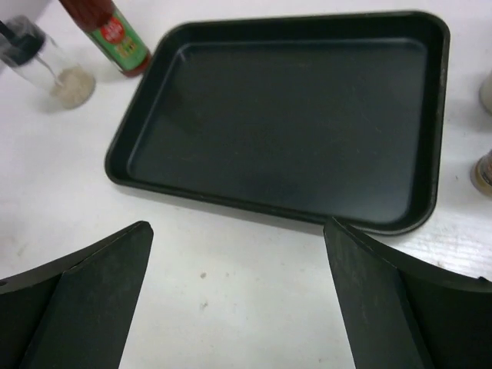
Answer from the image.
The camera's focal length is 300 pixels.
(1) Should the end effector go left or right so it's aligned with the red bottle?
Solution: left
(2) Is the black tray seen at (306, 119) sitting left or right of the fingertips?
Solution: right
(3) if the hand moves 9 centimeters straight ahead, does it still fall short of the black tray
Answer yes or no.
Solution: Yes.
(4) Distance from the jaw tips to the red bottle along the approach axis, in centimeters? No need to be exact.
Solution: 30
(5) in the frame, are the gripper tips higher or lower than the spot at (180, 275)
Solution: Higher.
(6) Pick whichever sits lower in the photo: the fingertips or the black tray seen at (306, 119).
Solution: The fingertips.
